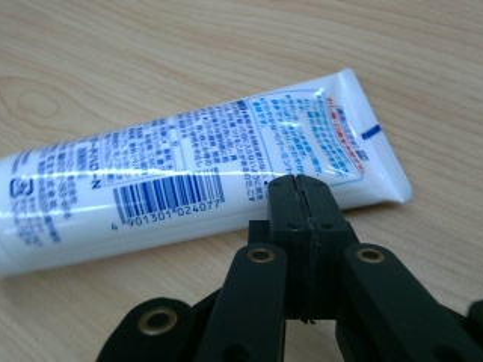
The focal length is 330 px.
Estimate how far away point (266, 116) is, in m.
0.127
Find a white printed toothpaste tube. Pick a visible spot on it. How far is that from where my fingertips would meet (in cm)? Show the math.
Where the fingertips would meet: pixel (292, 206), depth ≈ 11.2 cm
White printed toothpaste tube: pixel (153, 184), depth ≈ 11.1 cm
Ahead = object depth - fingertip depth = 11.1 - 11.2 = -0.1 cm
Right of the fingertips ≈ -4.7 cm
Down from the fingertips ≈ -0.7 cm
Total distance = √(ahead² + right² + down²) = √((-0.1)² + (-4.7)² + (-0.7)²) = 4.8 cm
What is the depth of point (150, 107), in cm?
15.0
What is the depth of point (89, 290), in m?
0.118
